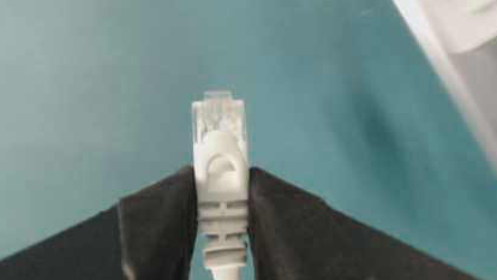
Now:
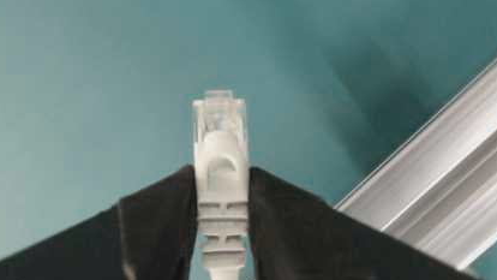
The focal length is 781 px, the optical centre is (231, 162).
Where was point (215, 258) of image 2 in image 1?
moved
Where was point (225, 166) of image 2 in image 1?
moved
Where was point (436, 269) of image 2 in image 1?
on the gripper
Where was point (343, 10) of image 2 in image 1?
out of view
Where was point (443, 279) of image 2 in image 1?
on the gripper
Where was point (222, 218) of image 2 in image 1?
moved
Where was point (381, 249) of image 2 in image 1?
on the gripper
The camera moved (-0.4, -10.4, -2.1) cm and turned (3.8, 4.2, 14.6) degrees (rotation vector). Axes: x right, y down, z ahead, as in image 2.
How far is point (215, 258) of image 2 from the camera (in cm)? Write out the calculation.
Same point in image 1: it moved, so can't triangulate
Depth by eye ≈ 16.0 cm
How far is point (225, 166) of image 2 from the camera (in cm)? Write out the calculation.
Same point in image 1: it moved, so can't triangulate
Depth by eye ≈ 15.1 cm
